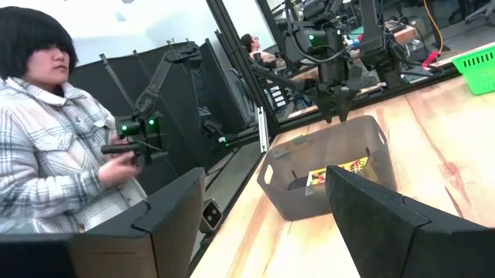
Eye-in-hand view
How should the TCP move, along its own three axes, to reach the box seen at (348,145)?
Right by 168 millimeters / down by 107 millimeters / forward by 311 millimeters.
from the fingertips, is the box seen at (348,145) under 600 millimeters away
Yes.
